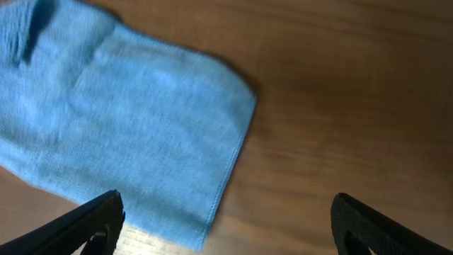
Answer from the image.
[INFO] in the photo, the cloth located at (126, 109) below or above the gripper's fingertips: above
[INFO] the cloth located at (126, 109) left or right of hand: left
